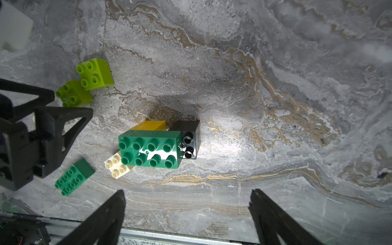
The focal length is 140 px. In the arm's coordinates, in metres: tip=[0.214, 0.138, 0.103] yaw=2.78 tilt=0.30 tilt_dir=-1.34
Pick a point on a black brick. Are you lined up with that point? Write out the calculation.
Black brick: at (189, 142)
Spot straight below the gripper: (202, 146)
Gap right in the image ≈ -0.010 m
Gap up in the image ≈ 0.016 m
Image right, in the arm's axes = (cos(yaw), sin(yaw)) = (cos(2.78), sin(2.78)) = (-0.935, 0.354)
Image up, in the arm's axes = (-sin(yaw), cos(yaw)) = (-0.354, -0.935)
Move = gap right × image right + gap up × image up = -0.010 × (-0.935, 0.354) + 0.016 × (-0.354, -0.935) = (0.004, -0.019) m
New position = tip + move = (0.214, 0.138) + (0.004, -0.019) = (0.218, 0.119) m
Distance to move = √(0.004² + (-0.019)²) = 0.019 m
Lined up (within 0.02 m)? 0.019 < 0.02, so yes
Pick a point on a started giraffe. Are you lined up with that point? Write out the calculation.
Started giraffe: at (149, 148)
Spot straight below the gripper: (202, 146)
Gap right in the image ≈ -0.047 m
Gap up in the image ≈ 0.016 m
Image right, in the arm's axes = (cos(yaw), sin(yaw)) = (cos(2.78), sin(2.78)) = (-0.935, 0.354)
Image up, in the arm's axes = (-sin(yaw), cos(yaw)) = (-0.354, -0.935)
Move = gap right × image right + gap up × image up = -0.047 × (-0.935, 0.354) + 0.016 × (-0.354, -0.935) = (0.038, -0.032) m
New position = tip + move = (0.214, 0.138) + (0.038, -0.032) = (0.252, 0.106) m
Distance to move = √(0.038² + (-0.032)²) = 0.050 m
Lined up (within 0.02 m)? 0.050 ≥ 0.02, so no
